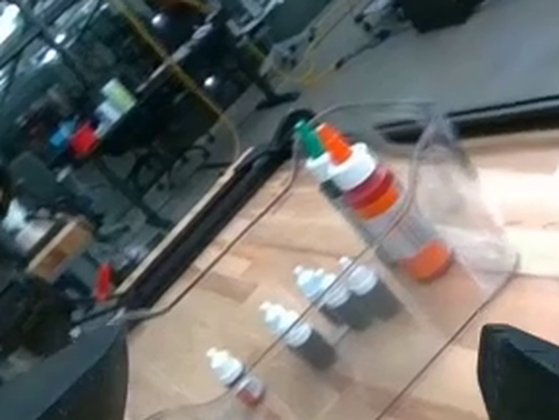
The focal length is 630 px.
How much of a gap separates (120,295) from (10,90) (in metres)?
3.831

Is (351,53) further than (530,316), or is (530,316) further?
(351,53)

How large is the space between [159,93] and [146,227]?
39.03 inches

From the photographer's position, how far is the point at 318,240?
57.8 cm

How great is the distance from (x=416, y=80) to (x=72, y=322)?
2.922 m

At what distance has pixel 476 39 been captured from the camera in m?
3.226

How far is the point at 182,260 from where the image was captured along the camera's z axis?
787 mm

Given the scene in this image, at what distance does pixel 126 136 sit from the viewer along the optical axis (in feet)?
14.946

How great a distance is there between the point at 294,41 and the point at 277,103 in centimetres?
61.2

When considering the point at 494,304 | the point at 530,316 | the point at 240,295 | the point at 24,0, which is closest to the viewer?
the point at 530,316

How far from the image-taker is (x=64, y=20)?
425.5cm

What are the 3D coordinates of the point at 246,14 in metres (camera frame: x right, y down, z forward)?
(-0.263, -1.522, 5.037)

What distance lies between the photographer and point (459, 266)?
0.359 m

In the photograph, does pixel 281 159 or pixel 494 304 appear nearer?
pixel 494 304

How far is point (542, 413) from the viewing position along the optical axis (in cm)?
9.4

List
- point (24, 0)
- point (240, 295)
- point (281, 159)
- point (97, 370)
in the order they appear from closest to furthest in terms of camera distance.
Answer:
1. point (97, 370)
2. point (240, 295)
3. point (281, 159)
4. point (24, 0)

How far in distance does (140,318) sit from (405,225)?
19.19 inches

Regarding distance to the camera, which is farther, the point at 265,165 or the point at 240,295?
the point at 265,165

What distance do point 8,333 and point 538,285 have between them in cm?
55.9

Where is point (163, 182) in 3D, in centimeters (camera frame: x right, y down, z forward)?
(-88.8, -20.1, 481.5)

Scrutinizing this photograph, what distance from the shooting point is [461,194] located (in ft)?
1.150

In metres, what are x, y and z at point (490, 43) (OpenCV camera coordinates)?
(1.000, -0.787, 3.083)

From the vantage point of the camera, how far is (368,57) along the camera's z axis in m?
4.362
